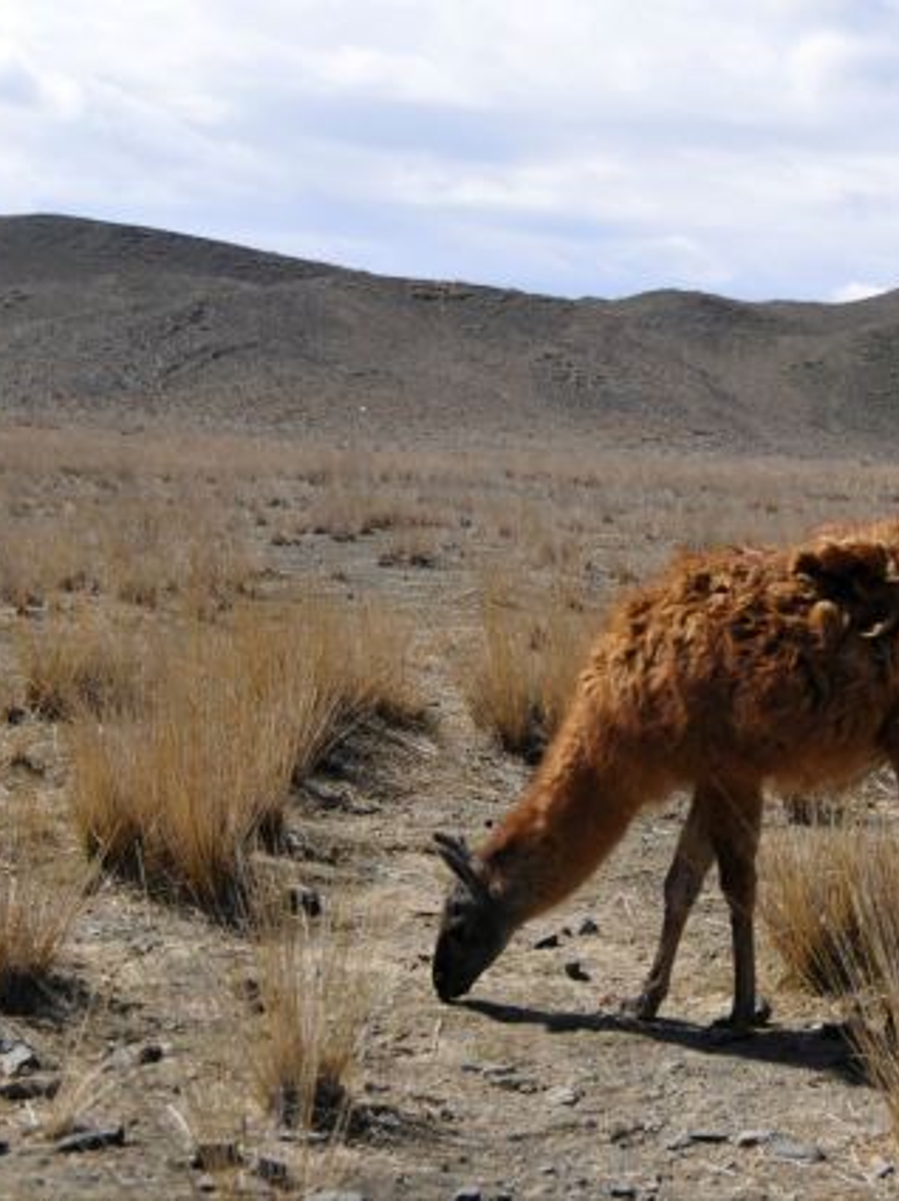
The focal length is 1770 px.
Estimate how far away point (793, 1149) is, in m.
5.156
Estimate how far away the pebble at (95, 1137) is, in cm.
481.2
